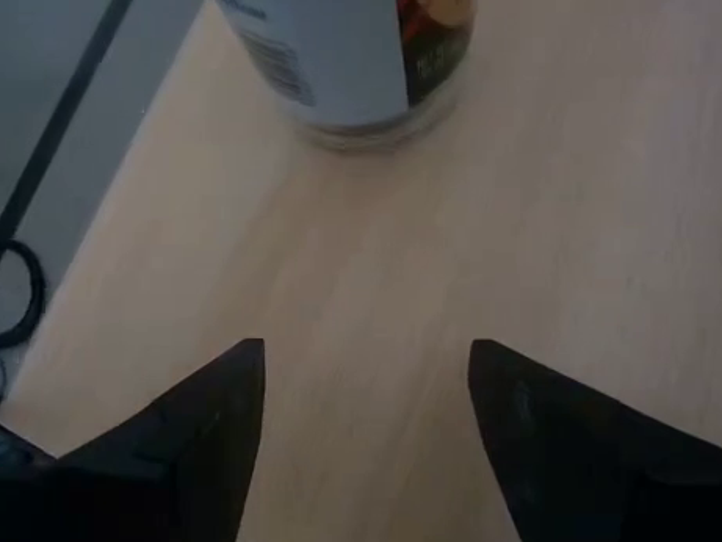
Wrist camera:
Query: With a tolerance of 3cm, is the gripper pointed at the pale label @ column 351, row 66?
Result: No.
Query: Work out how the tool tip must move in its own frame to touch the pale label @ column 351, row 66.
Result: 0.4cm to the left; 6.0cm up; 2.0cm forward.
